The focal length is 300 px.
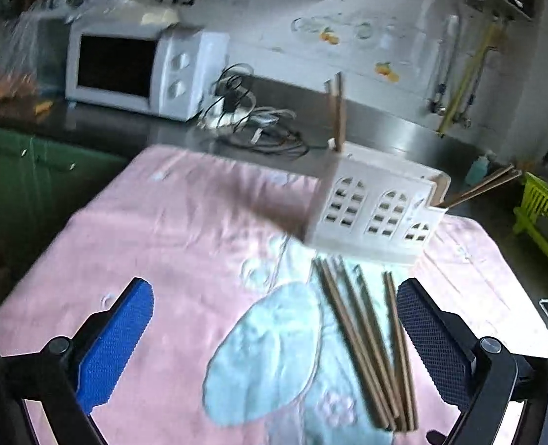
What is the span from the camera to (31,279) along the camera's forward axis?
0.246 m

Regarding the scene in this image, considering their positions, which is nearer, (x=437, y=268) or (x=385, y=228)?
(x=385, y=228)

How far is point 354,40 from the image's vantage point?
90.7 cm

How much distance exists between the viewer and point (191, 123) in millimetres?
776

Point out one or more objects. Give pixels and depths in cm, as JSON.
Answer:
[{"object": "holder", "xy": [376, 208], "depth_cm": 38.3}, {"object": "white microwave", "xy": [142, 66], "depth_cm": 66.2}]

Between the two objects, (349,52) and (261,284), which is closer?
(261,284)

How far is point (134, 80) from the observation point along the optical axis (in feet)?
2.245

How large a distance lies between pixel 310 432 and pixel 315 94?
40.70 inches

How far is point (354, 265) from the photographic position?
412mm

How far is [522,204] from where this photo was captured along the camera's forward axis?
711mm

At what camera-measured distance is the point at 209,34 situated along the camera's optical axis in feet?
2.156

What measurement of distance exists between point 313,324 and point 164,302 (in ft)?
0.515

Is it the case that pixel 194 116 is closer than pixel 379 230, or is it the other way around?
pixel 379 230

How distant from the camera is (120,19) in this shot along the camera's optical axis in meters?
0.607

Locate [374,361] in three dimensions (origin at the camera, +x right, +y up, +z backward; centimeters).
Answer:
(10.5, -14.8, -28.4)

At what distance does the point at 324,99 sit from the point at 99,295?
0.988 meters

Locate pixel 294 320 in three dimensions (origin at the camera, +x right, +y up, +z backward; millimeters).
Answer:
(22, -106, -313)

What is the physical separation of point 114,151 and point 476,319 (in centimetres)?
77.5
